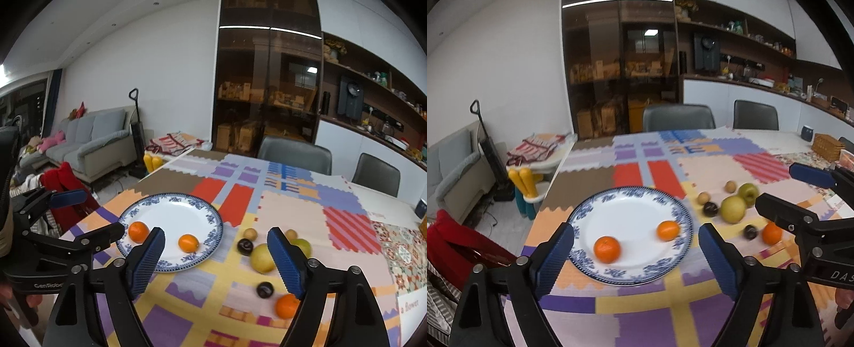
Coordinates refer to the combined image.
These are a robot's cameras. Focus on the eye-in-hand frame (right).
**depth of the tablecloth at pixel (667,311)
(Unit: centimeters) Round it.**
17 cm, roughly.

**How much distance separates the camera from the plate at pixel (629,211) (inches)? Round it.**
About 13 in from the camera.

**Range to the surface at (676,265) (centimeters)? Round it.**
Approximately 21 cm.

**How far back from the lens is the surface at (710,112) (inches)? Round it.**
I'd estimate 32 in.

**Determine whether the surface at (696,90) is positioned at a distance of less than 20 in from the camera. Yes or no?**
No

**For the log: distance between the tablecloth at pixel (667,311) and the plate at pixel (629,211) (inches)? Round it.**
That's roughly 8 in.

